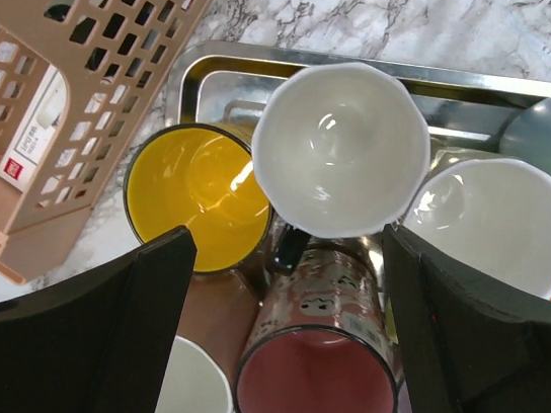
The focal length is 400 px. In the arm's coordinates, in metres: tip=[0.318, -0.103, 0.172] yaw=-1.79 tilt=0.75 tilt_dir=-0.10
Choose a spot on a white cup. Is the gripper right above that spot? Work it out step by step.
White cup: pixel (340, 149)
Where the gripper would land: (301, 208)
Error right in the picture ≈ 0.018 m
Error up in the picture ≈ 0.025 m
Picture right, in the arm's axes = (cos(yaw), sin(yaw)) = (cos(-1.79), sin(-1.79)) = (-0.217, -0.976)
Picture up, in the arm's axes = (-sin(yaw), cos(yaw)) = (0.976, -0.217)
Move = error right * picture right + error up * picture up = 0.018 * (-0.217, -0.976) + 0.025 * (0.976, -0.217) = (0.020, -0.023) m
New position = tip + move = (0.318, -0.103) + (0.020, -0.023) = (0.338, -0.126) m
Distance to move = sqrt(0.020^2 + (-0.023)^2) = 0.030 m
Lined up (within 0.02 m)? 0.030 >= 0.02, so no
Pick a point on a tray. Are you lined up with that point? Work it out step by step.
Tray: pixel (465, 88)
Where the gripper would land: (301, 208)
Error right in the picture ≈ 0.104 m
Error up in the picture ≈ 0.068 m
Picture right, in the arm's axes = (cos(yaw), sin(yaw)) = (cos(-1.79), sin(-1.79)) = (-0.217, -0.976)
Picture up, in the arm's axes = (-sin(yaw), cos(yaw)) = (0.976, -0.217)
Move = error right * picture right + error up * picture up = 0.104 * (-0.217, -0.976) + 0.068 * (0.976, -0.217) = (0.044, -0.116) m
New position = tip + move = (0.318, -0.103) + (0.044, -0.116) = (0.362, -0.219) m
Distance to move = sqrt(0.044^2 + (-0.116)^2) = 0.124 m
Lined up (within 0.02 m)? 0.124 >= 0.02, so no
